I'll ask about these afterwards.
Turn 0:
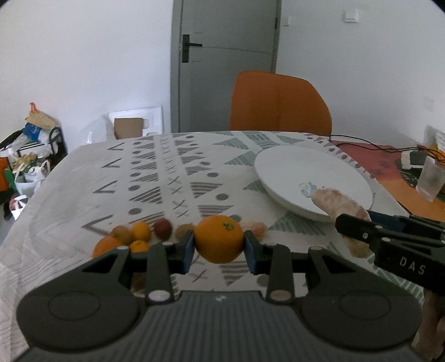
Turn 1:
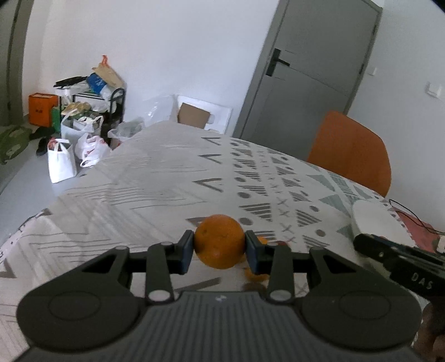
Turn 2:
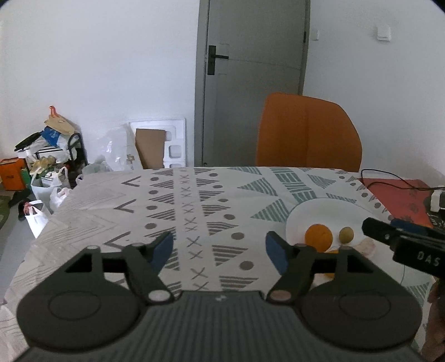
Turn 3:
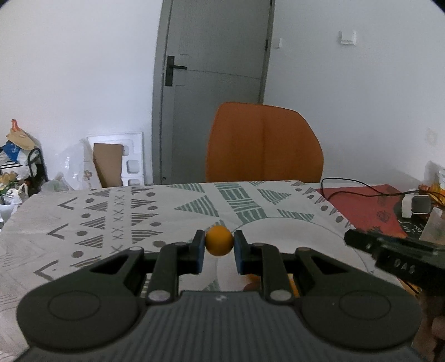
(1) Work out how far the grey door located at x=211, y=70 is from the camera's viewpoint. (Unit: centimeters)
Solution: 137.8
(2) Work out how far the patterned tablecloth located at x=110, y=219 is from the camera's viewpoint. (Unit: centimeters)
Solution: 30.8
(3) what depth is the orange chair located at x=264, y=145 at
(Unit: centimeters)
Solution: 74.5
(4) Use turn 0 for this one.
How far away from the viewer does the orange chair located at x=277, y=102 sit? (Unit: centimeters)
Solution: 79.0
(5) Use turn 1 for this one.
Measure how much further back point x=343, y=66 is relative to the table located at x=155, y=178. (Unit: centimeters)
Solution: 99.9
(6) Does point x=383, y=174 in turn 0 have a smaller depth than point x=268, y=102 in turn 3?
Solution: yes
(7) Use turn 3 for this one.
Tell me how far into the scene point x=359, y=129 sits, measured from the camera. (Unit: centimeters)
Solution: 79.0
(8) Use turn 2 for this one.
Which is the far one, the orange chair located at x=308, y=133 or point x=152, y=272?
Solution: orange chair located at x=308, y=133
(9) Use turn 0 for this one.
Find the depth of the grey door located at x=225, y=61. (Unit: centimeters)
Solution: 144.3
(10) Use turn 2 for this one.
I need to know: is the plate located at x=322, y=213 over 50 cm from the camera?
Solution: no
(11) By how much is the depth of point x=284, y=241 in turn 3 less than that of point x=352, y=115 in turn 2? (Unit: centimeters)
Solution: 71.5
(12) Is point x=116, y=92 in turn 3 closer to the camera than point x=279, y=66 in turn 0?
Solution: yes
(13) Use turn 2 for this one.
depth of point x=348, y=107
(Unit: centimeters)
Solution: 103.8
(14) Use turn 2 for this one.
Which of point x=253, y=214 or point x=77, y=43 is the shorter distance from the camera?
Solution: point x=253, y=214
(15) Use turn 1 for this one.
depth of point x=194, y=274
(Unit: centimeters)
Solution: 18.1
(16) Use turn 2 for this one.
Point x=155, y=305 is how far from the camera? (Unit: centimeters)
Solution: 5.5
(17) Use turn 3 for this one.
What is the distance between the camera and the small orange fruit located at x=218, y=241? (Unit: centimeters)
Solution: 13.8
